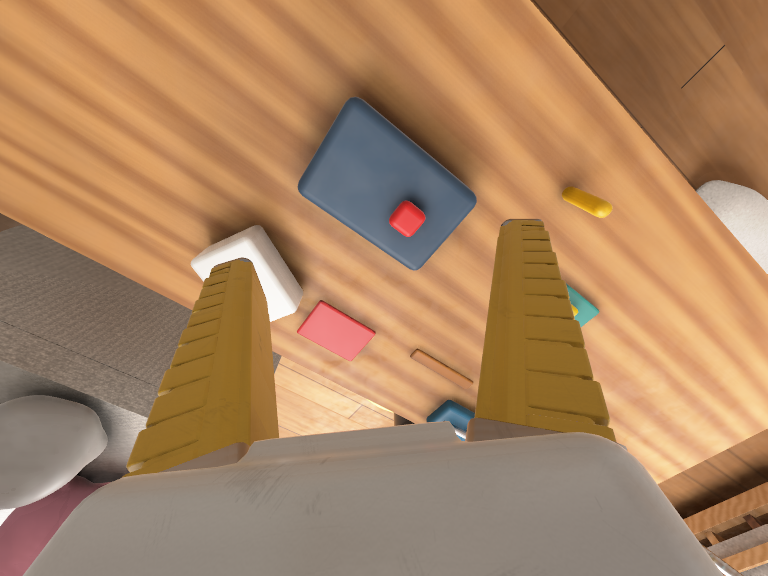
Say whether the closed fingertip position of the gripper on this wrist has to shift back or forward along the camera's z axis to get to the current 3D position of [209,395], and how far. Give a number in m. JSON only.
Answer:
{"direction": "back", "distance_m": 0.089}

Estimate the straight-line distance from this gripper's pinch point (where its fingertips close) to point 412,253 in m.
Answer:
0.23

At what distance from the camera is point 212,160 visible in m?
0.40

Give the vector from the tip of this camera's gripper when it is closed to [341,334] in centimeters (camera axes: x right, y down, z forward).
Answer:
(-6.4, 8.6, 34.8)

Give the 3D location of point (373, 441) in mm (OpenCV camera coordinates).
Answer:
(-2, 26, 55)

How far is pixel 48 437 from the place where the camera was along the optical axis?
55.2cm

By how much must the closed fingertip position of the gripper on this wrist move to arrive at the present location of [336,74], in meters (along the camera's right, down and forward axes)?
(-0.048, -0.220, 0.186)

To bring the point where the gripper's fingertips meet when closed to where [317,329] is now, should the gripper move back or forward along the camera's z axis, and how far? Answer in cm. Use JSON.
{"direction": "forward", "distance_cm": 34.3}

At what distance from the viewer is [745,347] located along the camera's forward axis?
544mm

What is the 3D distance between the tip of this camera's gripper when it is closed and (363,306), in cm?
33.6

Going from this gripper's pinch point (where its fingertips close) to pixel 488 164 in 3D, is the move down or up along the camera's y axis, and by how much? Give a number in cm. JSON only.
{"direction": "up", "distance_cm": 13.9}

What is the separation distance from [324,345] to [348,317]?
68mm

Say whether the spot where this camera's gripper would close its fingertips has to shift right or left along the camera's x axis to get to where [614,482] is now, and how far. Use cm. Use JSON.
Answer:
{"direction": "right", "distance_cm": 3.2}

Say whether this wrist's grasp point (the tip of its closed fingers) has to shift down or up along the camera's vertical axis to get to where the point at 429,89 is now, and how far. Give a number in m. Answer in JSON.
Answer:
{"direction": "up", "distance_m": 0.208}

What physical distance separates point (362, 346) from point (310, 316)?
0.10 metres

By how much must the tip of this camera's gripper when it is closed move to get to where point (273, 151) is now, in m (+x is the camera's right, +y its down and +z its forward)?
(-0.129, -0.152, 0.224)

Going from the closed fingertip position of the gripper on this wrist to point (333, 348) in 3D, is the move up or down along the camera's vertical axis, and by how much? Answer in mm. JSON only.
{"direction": "down", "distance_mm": 111}

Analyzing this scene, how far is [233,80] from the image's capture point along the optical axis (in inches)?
14.02

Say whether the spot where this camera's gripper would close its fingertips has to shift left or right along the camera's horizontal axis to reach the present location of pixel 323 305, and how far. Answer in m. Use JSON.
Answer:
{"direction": "left", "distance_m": 0.087}
